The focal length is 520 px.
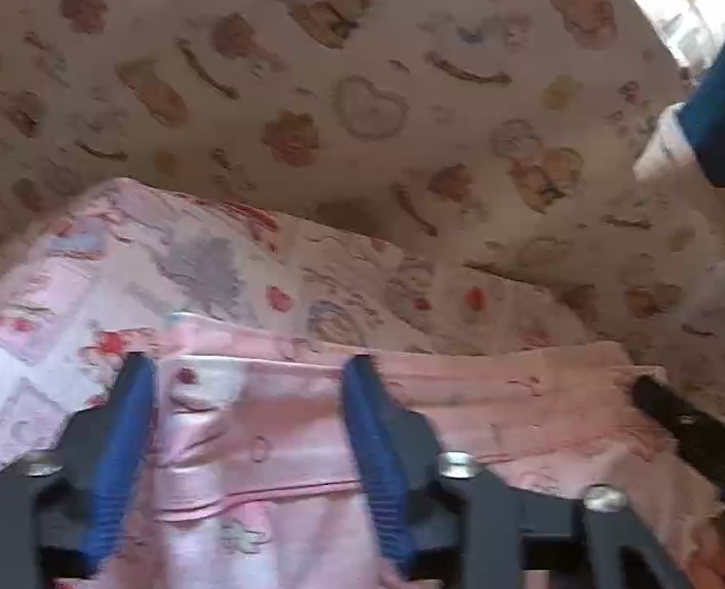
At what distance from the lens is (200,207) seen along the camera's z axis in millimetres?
174

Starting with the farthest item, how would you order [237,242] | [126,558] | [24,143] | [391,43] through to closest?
1. [24,143]
2. [391,43]
3. [237,242]
4. [126,558]

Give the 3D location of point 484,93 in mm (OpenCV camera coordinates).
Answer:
(57, -86, 214)

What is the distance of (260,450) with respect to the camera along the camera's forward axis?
126mm

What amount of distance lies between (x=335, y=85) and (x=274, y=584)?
0.654ft

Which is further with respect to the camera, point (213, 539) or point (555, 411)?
point (555, 411)

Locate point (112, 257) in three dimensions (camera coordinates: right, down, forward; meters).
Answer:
(-0.072, -0.010, 0.138)

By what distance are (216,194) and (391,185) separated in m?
0.099

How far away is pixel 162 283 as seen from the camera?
0.479 feet

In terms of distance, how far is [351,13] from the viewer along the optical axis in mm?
194

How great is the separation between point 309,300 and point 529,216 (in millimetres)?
131

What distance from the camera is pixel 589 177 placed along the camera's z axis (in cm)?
23.3

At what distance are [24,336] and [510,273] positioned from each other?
0.234 metres

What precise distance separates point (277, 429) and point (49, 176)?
273mm

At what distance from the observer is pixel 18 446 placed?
9.9 centimetres

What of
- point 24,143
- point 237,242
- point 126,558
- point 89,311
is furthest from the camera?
point 24,143

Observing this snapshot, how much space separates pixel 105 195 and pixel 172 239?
2.7 centimetres

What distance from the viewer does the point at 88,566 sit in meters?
0.064

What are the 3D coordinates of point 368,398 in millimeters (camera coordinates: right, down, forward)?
(2, 22, 108)

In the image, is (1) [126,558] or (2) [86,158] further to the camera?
(2) [86,158]

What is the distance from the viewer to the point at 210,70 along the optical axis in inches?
8.80

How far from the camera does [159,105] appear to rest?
242mm
